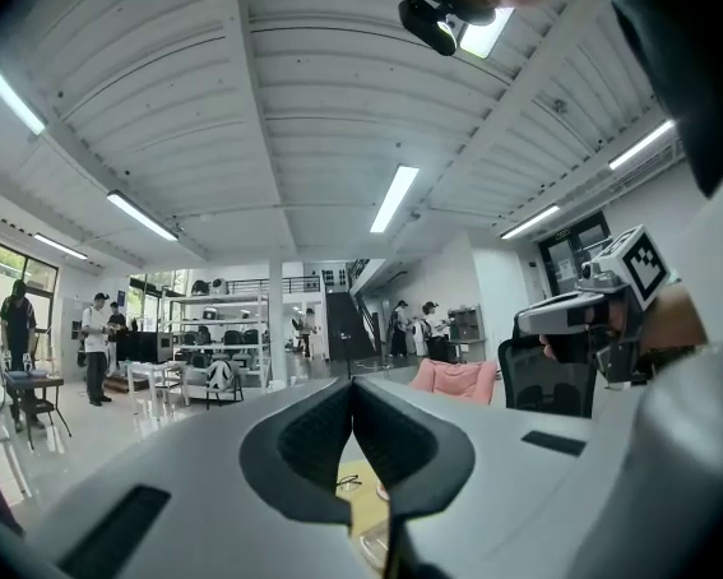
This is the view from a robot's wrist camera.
For this image, determine the depth of pixel x=376, y=134. (Unit: feet) Answer: 4.8
What's the distance from my viewpoint to pixel x=281, y=262? (Unit: feet) Answer: 11.2
Depth to pixel x=269, y=223, please. (Unit: feet) Answer: 8.8
